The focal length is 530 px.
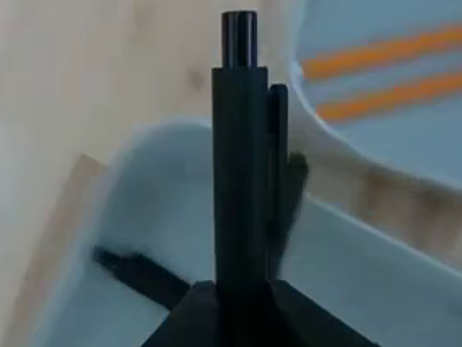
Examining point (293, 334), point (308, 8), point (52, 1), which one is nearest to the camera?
point (293, 334)

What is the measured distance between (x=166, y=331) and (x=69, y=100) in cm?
16.2

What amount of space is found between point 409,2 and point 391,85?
40mm

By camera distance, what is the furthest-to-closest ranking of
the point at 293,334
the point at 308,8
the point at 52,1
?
1. the point at 308,8
2. the point at 52,1
3. the point at 293,334

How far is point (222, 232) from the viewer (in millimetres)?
96

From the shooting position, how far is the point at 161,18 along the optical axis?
0.232m

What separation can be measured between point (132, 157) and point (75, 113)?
30 millimetres

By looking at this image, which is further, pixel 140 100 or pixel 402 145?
pixel 402 145

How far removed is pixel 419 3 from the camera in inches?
10.20

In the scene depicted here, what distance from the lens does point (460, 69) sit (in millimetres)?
262

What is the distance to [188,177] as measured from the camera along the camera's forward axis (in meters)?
0.230

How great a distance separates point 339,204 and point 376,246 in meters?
0.027

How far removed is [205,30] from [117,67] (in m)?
0.042

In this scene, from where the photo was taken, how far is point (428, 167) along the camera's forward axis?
25.6cm

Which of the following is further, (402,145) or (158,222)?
(402,145)

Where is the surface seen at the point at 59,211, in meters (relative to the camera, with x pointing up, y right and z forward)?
(-0.016, -0.073, 0.217)

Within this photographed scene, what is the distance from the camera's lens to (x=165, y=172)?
22.8 centimetres

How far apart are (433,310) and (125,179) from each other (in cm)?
15.6

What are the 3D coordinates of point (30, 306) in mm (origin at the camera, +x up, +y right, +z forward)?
(-56, -85, 212)

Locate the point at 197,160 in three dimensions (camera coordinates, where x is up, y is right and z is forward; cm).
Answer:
(0.5, -1.5, 23.2)

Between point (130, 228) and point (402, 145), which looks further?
point (402, 145)

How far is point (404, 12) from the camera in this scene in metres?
0.257

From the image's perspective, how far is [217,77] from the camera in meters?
0.093
